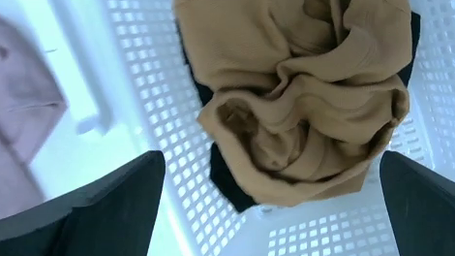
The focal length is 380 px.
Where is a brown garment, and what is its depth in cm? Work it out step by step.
Pixel: (298, 42)
Opposite edges: (211, 88), (411, 53)
Span in pixels = sqrt((411 - 211)**2 + (88 - 53)**2) = 203 px
Actual span ~ 14.7 cm
Depth = focal length * actual span / span in pixels = 380 * 14.7 / 203 = 27.5 cm
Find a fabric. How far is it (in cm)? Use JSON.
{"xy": [13, 101], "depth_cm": 37.2}
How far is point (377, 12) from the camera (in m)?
0.265
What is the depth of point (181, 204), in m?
0.302
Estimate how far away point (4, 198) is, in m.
0.408
